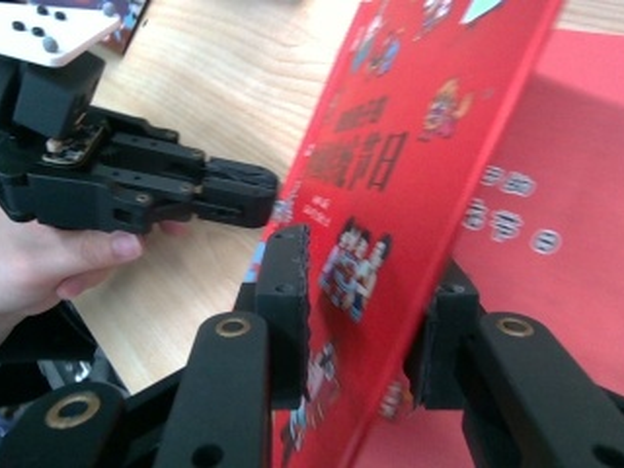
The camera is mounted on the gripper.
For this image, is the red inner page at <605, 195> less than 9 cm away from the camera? no
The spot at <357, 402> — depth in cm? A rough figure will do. 10 cm
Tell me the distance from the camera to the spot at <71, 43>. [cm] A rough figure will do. 17 cm
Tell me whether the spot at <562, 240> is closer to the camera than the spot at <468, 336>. no
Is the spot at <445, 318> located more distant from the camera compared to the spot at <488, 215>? no
